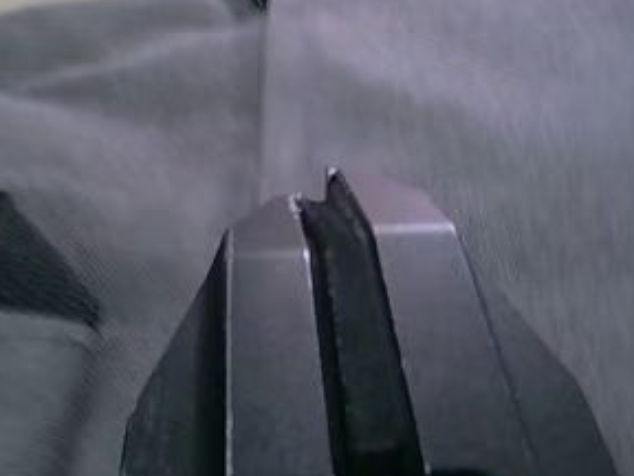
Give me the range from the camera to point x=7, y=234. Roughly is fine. 0.15 meters
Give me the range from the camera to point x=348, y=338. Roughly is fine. 0.07 meters
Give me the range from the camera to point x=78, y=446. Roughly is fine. 0.12 meters
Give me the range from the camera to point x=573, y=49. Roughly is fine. 0.18 meters
